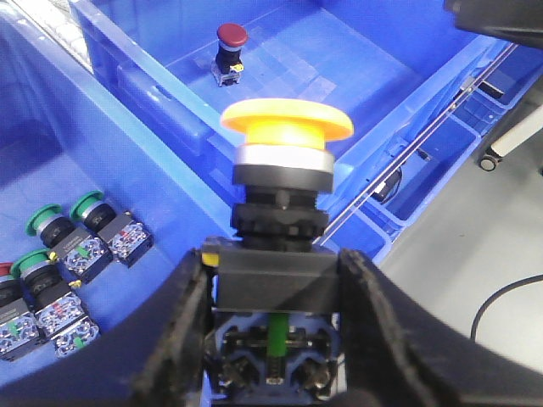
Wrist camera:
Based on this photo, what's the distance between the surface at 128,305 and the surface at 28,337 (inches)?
Somewhere around 3.3 in.

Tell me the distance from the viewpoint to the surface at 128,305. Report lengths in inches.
The camera is 15.5 in from the surface at 128,305.

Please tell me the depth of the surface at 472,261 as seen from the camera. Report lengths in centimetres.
That's 138.5 cm.

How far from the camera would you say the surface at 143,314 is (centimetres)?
About 8.9 cm.

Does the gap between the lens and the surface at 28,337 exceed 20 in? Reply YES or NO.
NO

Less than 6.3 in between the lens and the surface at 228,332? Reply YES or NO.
YES

